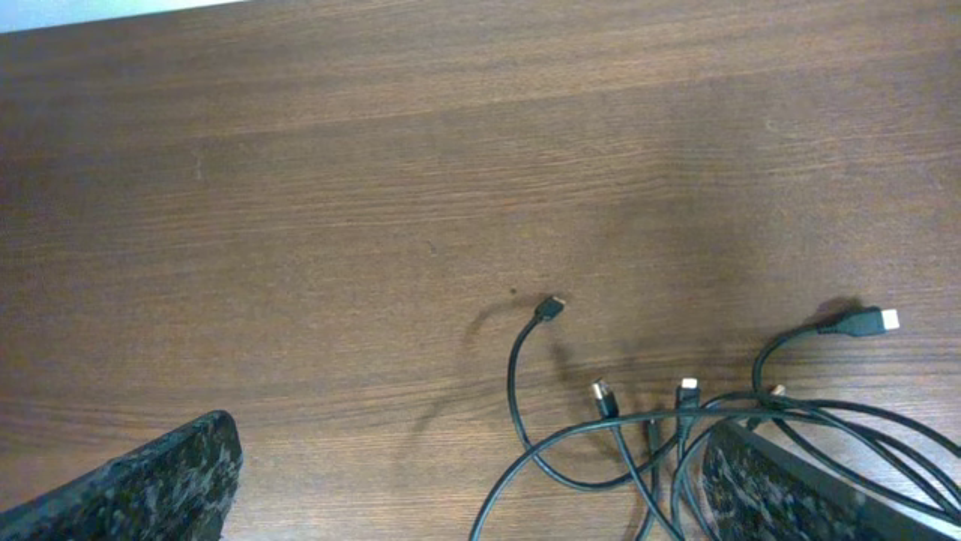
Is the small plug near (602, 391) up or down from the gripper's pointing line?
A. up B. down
B. down
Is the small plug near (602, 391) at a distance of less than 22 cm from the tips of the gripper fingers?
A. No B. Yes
A. No
